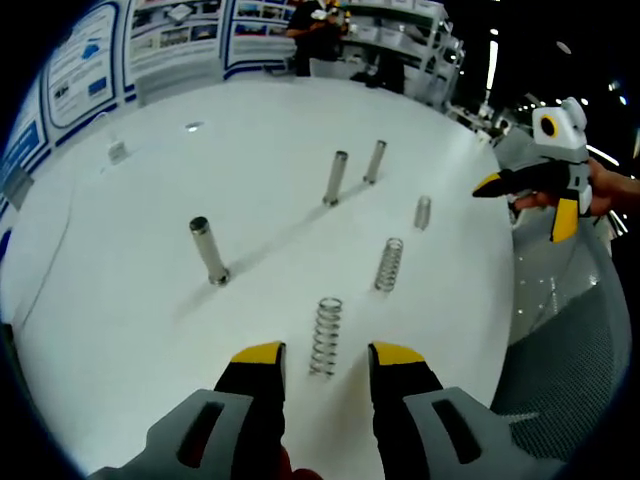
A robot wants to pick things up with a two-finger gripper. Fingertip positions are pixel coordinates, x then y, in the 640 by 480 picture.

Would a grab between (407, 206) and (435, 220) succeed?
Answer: Yes

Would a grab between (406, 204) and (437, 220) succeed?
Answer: Yes

